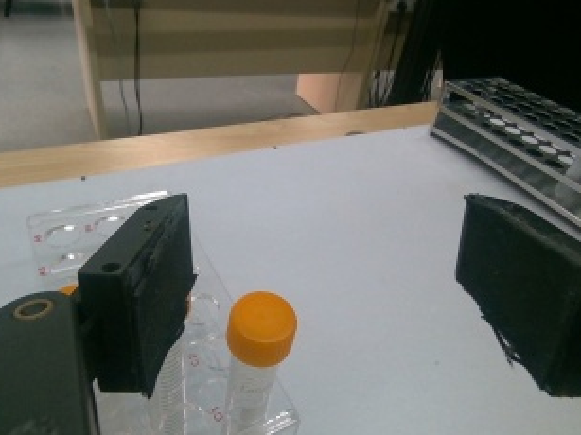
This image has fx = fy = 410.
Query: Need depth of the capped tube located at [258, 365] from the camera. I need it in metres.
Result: 0.123 m or so.
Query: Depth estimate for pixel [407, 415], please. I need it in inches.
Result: It's about 9.2 in away.
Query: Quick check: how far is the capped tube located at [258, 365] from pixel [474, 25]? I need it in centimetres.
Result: It's about 146.9 cm.
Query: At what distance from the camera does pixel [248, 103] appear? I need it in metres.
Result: About 2.216 m.
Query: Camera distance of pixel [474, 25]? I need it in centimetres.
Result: The camera is 130.0 cm from pixel [474, 25].
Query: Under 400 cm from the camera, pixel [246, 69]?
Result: Yep.
